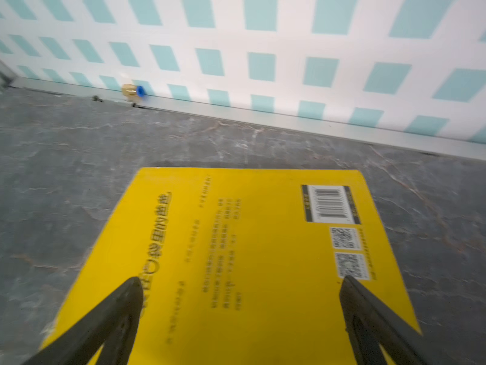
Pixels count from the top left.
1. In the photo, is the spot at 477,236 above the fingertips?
Yes
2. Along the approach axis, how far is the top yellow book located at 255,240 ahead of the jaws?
0.051 m
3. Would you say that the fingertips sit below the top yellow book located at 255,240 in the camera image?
Yes
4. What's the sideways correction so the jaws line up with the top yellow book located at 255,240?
Right 0.009 m
